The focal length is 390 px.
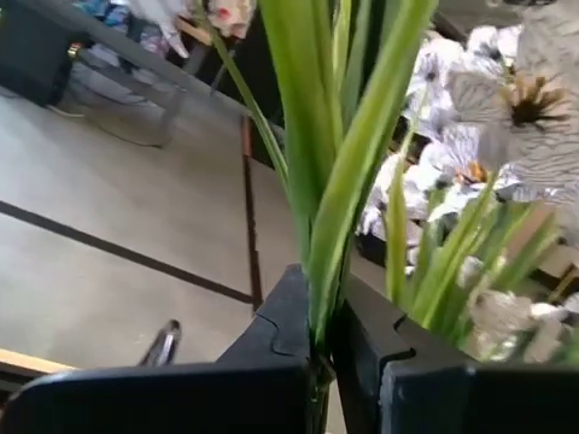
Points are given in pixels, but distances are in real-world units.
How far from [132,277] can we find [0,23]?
1.721 meters

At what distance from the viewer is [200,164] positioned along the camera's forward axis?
303.5cm

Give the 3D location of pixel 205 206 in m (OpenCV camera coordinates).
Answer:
(-0.543, -0.066, 2.541)

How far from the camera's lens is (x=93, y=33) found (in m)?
2.395

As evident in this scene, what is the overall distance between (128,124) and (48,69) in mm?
636

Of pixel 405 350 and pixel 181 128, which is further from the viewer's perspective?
pixel 181 128

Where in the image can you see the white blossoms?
(526, 103)

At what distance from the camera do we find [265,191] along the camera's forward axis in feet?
11.006

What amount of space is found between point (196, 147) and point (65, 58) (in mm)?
1142

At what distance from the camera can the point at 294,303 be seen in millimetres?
81

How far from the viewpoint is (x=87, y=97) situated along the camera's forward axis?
9.089 feet

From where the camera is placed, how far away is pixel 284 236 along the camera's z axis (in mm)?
2838

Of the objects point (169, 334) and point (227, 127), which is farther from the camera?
point (227, 127)

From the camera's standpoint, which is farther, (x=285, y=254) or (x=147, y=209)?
(x=285, y=254)

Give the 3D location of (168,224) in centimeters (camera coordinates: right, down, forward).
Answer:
(-66.1, 4.3, 213.7)

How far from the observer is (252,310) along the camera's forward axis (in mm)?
1947

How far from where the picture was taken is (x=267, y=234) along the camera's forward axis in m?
2.717

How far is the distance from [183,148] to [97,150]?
0.812 metres
